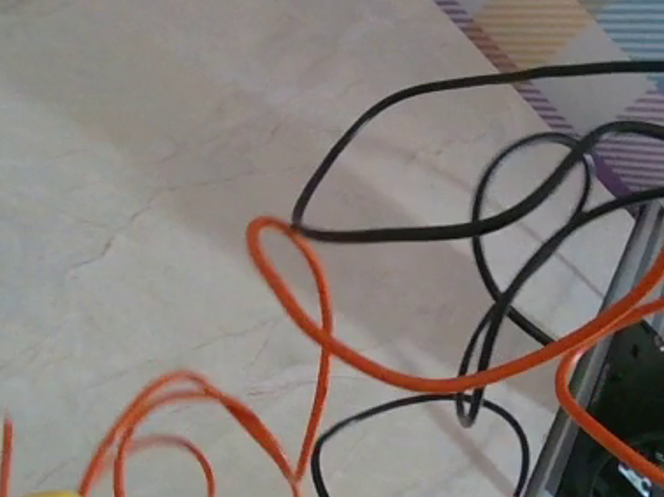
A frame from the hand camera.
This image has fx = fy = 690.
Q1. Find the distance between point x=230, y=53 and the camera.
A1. 43.7 centimetres, roughly.

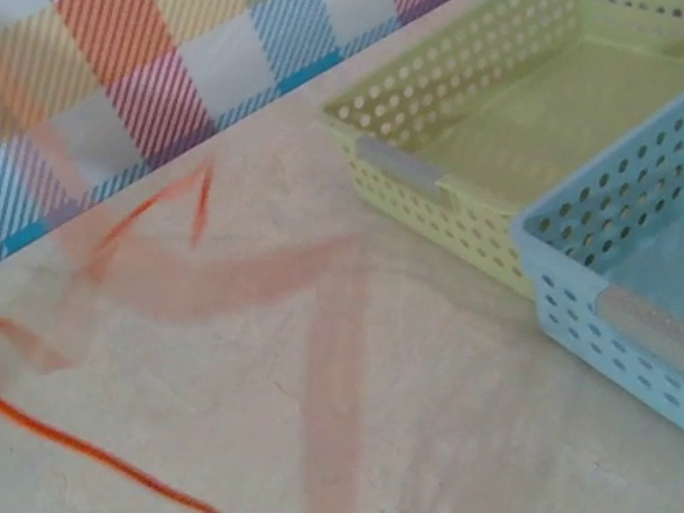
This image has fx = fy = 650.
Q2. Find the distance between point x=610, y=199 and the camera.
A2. 35.8 centimetres, roughly.

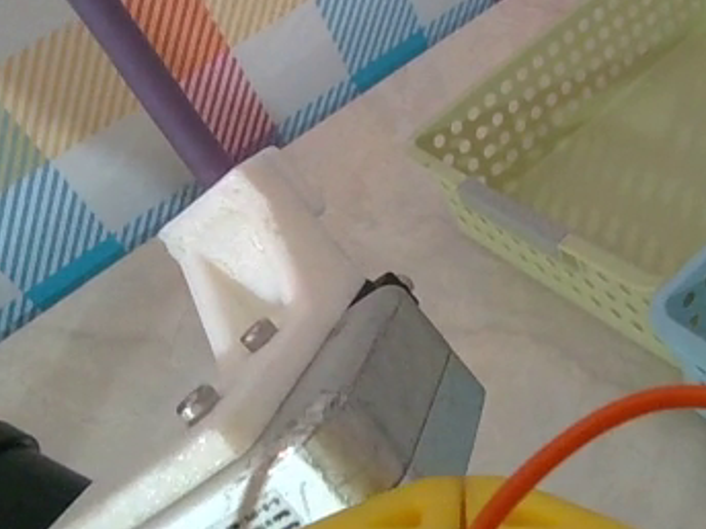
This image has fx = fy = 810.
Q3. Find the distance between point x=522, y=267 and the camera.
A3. 48.2 centimetres, roughly.

